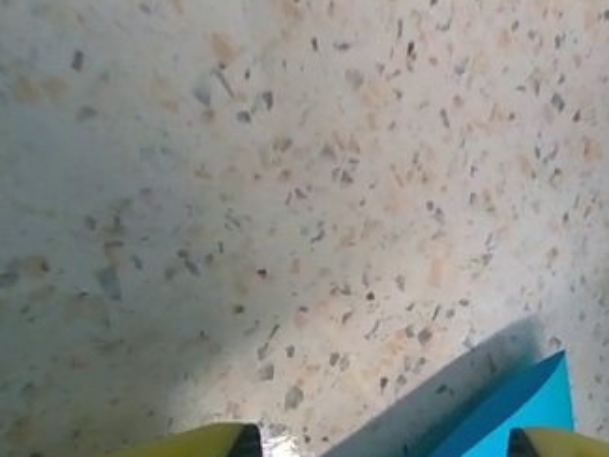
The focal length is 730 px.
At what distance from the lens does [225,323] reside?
0.106m

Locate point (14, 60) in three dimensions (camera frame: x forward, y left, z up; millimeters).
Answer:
(85, 33, 19)

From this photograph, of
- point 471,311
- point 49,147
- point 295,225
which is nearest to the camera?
point 49,147

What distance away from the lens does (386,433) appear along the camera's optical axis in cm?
12.7

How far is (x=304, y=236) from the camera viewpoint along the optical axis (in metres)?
0.112

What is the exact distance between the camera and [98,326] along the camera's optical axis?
0.310ft

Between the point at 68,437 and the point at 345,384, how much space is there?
0.146 ft

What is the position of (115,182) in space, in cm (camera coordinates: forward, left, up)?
(9.4, 2.3, 0.6)

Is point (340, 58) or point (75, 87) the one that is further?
point (340, 58)

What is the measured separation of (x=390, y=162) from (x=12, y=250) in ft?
0.199

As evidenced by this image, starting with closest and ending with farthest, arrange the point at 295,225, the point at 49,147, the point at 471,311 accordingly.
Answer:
the point at 49,147 < the point at 295,225 < the point at 471,311

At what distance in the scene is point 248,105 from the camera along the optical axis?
104 mm

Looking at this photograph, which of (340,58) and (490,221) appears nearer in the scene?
(340,58)

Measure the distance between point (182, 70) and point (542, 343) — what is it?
0.098 metres

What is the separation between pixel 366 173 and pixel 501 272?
0.041 metres

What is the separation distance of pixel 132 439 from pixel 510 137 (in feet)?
0.289

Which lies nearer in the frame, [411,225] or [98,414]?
[98,414]

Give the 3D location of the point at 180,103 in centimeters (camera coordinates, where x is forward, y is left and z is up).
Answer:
(9.8, 1.6, 1.7)

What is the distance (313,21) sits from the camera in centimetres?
10.9

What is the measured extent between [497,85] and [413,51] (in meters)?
0.024

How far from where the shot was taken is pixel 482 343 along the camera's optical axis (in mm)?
141

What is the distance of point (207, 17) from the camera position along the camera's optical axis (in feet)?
0.325

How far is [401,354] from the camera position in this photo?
128 millimetres
